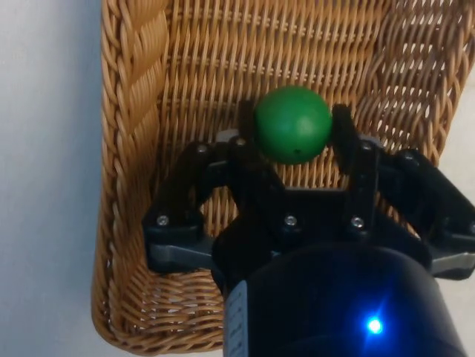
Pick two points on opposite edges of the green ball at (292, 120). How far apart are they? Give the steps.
Actual size ≈ 3.8 cm
Opposite edges: (288, 86), (299, 163)
Size in the image = √((299 − 288)² + (163 − 86)²) = 78 px
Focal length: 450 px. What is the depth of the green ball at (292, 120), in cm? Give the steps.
Distance from the camera = focal length × actual size ÷ size in the image = 450 × 3.8 ÷ 78 = 21.9 cm
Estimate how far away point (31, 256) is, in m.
0.30
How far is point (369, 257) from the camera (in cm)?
11.8
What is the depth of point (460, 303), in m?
0.40
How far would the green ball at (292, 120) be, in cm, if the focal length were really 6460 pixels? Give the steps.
Distance from the camera = focal length × actual size ÷ size in the image = 6460 × 3.8 ÷ 78 = 314.7 cm
